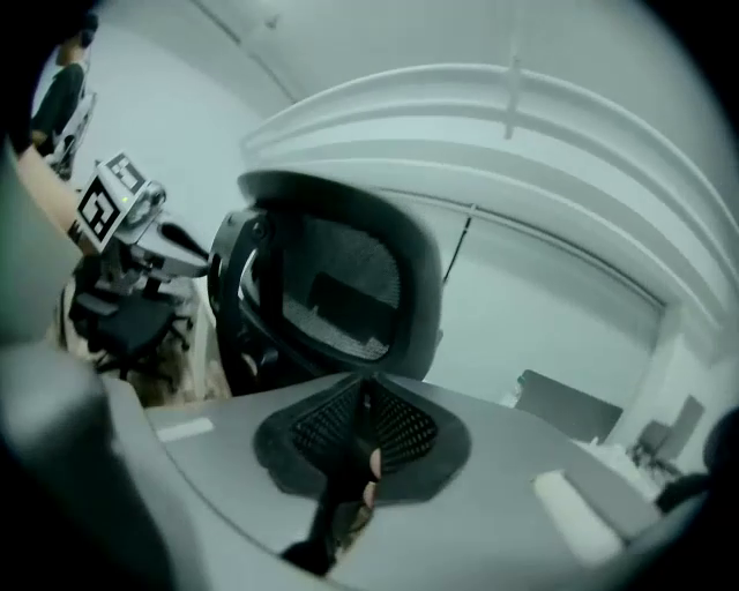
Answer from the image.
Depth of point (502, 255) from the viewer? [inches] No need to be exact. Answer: Roughly 33 in.
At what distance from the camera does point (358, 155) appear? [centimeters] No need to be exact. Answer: The depth is 110 cm.
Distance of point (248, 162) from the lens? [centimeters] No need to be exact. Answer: Around 157 cm.
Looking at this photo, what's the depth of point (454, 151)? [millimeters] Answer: Depth: 760 mm.
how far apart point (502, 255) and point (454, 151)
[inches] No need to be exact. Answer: 26 in or so.
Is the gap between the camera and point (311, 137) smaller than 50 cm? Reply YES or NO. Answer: NO
